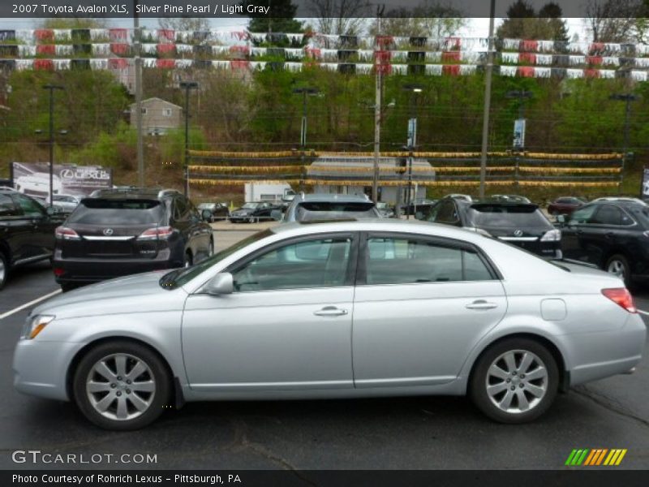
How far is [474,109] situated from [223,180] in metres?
31.0

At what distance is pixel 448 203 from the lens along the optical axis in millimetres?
11188

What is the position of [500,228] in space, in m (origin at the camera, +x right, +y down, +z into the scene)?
(2.80, -0.24, 9.53)

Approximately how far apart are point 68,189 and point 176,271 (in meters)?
41.1

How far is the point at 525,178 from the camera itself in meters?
55.8

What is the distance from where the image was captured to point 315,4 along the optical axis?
105 ft

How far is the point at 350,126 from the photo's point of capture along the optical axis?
69750mm

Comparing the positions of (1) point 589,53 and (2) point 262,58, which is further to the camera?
(2) point 262,58

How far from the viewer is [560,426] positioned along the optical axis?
4.36 m

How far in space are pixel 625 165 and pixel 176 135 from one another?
4795 centimetres

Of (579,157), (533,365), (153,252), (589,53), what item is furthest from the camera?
(579,157)

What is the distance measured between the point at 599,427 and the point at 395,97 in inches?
2631

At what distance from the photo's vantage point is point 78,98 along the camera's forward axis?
7031cm

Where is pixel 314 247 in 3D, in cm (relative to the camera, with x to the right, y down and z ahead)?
(-7, 3, 439)

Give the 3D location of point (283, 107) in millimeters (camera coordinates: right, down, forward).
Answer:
(-4750, -15755, 69312)

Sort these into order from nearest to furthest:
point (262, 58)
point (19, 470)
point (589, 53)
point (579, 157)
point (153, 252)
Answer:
1. point (19, 470)
2. point (153, 252)
3. point (589, 53)
4. point (262, 58)
5. point (579, 157)

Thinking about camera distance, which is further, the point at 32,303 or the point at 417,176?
the point at 417,176

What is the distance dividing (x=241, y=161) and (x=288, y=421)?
5249cm

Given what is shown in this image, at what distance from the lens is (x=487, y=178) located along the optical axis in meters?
56.0

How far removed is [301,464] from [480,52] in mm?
21223

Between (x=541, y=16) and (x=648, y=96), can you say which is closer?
(x=541, y=16)

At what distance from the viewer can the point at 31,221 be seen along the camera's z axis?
10750 millimetres

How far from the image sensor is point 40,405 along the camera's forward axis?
470 centimetres
